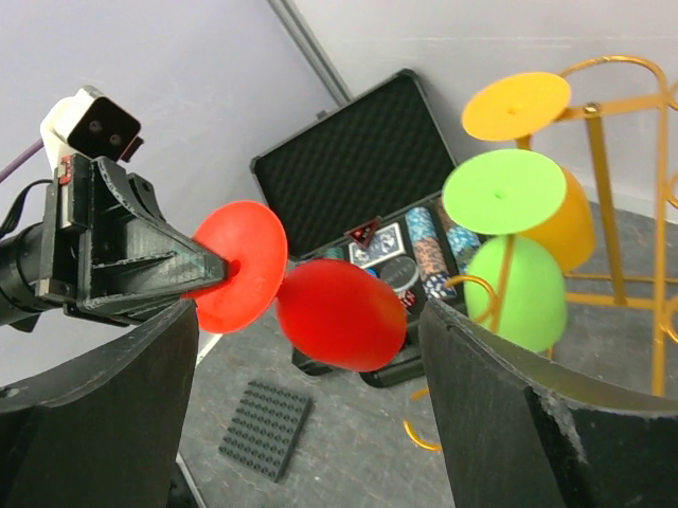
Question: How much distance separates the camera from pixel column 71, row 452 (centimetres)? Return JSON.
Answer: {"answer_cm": 6.8}

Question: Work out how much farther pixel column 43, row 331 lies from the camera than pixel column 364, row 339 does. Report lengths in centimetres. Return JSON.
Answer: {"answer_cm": 45.0}

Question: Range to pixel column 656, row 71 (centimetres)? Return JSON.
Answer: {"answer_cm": 47.7}

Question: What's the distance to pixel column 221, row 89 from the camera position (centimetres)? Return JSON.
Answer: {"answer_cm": 81.7}

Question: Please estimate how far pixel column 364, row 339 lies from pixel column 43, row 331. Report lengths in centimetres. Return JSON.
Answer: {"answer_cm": 70.4}

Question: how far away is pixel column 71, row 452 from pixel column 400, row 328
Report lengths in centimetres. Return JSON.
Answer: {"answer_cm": 29.3}

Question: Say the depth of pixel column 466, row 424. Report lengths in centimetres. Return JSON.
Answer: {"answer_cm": 10.7}

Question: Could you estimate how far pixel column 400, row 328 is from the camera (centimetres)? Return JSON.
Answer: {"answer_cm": 34.7}

